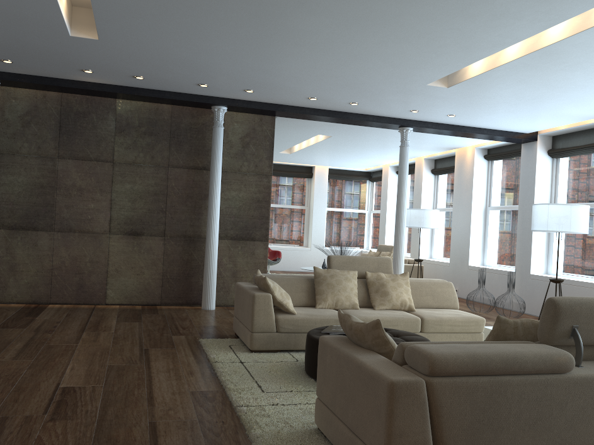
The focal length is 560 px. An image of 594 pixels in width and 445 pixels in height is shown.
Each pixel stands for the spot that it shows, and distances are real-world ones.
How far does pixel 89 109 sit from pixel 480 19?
542 cm

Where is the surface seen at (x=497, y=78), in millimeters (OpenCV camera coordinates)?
(2215, -1587, 6184)

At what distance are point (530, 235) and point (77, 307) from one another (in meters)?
7.15

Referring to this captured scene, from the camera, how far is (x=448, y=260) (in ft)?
40.4

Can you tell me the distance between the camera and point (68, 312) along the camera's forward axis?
7082 mm

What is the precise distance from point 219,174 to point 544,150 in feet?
17.8

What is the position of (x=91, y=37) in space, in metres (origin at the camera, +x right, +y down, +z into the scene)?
(-2.05, -1.84, 5.56)

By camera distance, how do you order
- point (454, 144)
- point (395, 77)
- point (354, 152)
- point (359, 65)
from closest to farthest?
1. point (359, 65)
2. point (395, 77)
3. point (454, 144)
4. point (354, 152)

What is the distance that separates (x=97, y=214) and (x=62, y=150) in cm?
98

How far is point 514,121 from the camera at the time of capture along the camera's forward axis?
27.3ft

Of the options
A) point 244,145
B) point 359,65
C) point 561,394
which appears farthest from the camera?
point 244,145

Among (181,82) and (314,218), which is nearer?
(181,82)

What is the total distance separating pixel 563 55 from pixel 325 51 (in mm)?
2245

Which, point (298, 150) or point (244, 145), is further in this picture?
point (298, 150)

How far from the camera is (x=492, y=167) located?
1103 centimetres

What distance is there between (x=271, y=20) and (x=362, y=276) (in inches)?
117

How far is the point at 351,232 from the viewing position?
16.4 m

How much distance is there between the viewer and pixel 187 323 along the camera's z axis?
6.79 meters

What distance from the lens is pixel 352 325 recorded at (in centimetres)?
310

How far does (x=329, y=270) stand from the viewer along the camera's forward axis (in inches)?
241

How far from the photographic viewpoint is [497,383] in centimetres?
260

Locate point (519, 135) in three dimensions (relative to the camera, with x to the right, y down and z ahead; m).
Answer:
(3.66, -1.44, 9.19)

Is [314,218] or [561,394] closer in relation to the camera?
[561,394]
